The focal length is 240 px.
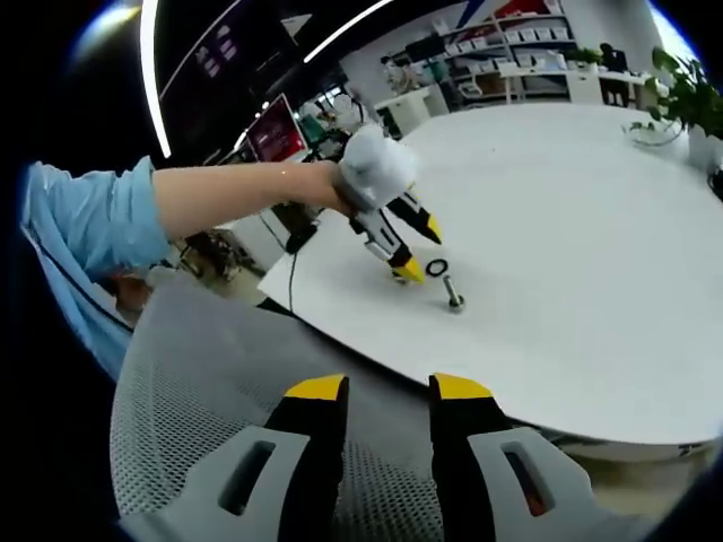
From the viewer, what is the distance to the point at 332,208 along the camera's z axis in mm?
272

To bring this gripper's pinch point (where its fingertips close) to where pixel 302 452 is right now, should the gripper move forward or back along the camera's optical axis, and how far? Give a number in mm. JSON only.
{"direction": "back", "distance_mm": 74}

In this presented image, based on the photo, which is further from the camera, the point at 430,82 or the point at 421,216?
the point at 430,82

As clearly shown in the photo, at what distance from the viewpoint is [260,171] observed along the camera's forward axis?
232 mm

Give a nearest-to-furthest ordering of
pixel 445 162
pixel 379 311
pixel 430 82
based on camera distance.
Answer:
1. pixel 379 311
2. pixel 445 162
3. pixel 430 82

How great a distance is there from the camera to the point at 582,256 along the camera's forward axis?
9.26 inches

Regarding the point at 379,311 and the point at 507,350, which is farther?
the point at 379,311

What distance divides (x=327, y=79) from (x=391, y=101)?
6.308 ft

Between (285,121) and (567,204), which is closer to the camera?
(567,204)

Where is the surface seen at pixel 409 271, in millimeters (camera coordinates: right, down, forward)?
(43, 0, 311)

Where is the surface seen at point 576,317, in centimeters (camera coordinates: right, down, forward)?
(22.6, 5.3, 19.7)

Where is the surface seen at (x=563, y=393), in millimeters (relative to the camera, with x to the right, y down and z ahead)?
(182, 120, 157)

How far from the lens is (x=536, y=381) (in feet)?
0.600

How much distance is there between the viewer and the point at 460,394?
0.086 meters

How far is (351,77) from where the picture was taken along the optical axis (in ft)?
12.218

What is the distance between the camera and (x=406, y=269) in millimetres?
308

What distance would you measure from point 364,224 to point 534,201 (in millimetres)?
313

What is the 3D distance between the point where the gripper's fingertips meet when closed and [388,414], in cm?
13.8

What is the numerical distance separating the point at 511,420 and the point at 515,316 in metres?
0.121

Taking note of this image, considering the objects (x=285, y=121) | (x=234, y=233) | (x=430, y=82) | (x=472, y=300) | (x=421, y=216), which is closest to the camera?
(x=472, y=300)

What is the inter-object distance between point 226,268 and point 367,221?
4.449 meters

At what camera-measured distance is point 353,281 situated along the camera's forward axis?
434mm

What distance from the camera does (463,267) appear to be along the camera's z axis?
0.334 m

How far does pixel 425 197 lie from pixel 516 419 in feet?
1.550

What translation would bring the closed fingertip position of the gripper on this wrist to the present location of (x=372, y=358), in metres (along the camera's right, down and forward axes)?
(-0.017, 0.059, 0.172)

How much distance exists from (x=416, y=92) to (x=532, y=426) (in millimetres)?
4079

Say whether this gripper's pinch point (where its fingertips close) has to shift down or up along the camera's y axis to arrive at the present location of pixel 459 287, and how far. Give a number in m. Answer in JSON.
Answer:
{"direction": "up", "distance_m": 0.033}
